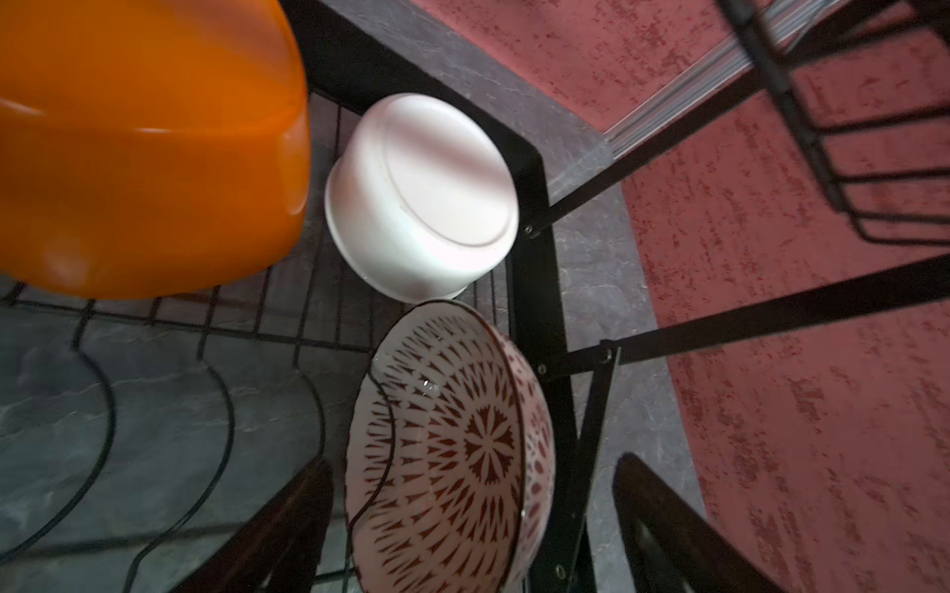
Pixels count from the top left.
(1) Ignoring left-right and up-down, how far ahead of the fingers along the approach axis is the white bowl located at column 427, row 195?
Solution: 10.1 centimetres
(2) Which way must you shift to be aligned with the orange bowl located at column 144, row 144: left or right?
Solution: Left
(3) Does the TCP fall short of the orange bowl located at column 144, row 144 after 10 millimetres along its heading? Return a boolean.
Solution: True
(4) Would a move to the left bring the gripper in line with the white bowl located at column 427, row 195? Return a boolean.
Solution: True
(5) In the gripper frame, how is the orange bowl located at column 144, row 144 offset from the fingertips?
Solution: 7.9 centimetres to the left, then 8.0 centimetres up, then 2.8 centimetres forward
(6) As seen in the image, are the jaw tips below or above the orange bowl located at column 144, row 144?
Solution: Below
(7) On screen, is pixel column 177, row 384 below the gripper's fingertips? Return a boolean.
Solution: False
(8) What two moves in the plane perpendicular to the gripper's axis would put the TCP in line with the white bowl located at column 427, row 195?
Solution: 1.8 centimetres to the left, then 5.2 centimetres up
